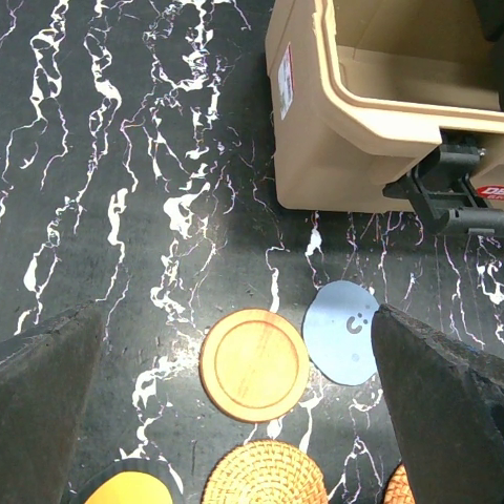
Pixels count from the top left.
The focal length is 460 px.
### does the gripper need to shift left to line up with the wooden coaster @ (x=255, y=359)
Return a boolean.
false

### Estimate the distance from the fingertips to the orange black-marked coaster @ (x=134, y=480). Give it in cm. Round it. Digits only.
24

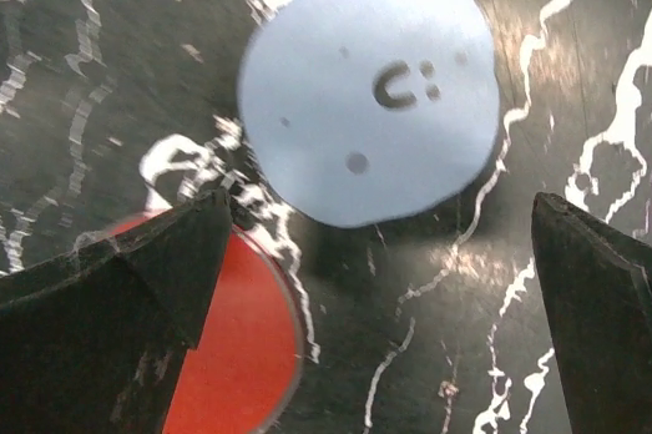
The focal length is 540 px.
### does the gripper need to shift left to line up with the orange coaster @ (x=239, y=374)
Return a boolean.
true

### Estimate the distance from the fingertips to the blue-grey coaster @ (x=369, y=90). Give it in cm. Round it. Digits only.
4

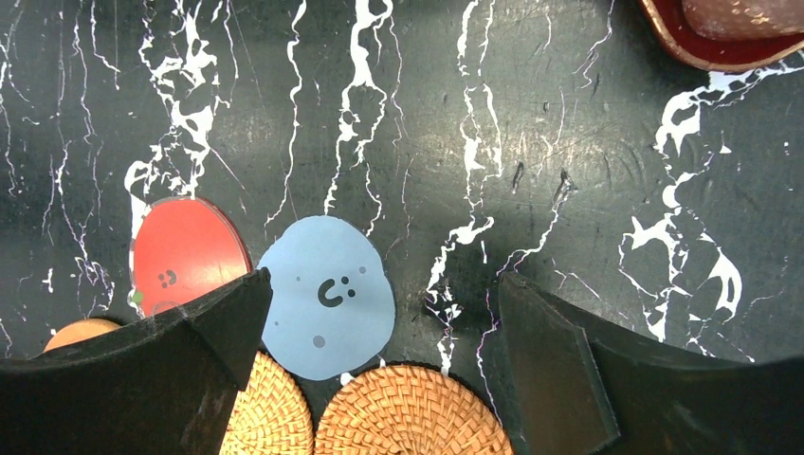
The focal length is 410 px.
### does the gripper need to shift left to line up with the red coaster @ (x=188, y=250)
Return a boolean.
true

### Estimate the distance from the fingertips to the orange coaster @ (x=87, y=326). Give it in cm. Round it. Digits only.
22

